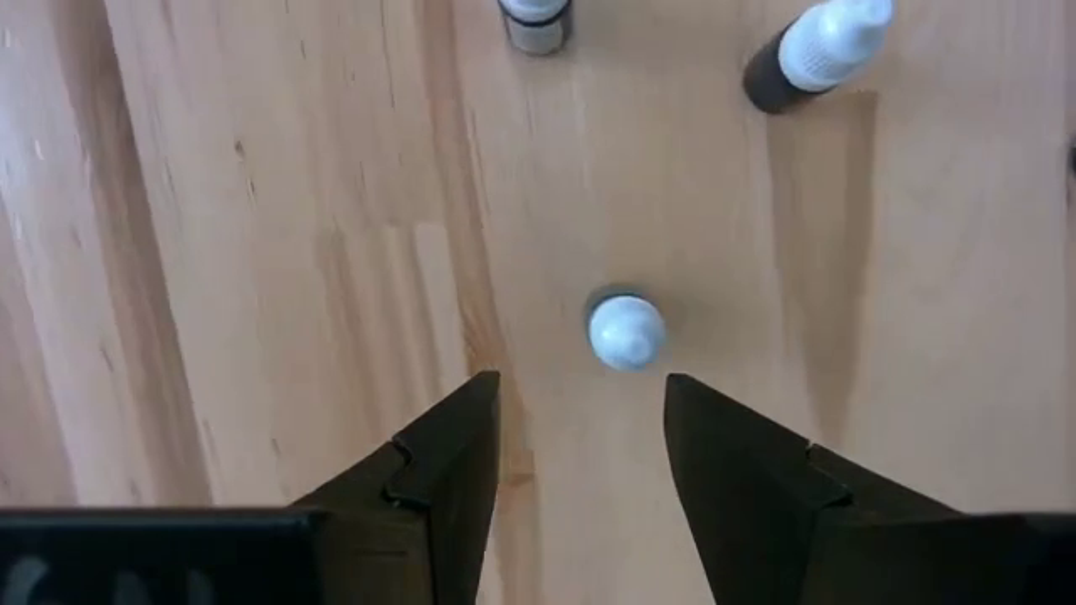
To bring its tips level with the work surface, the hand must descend 57 mm.
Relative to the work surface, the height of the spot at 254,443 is 0 mm.
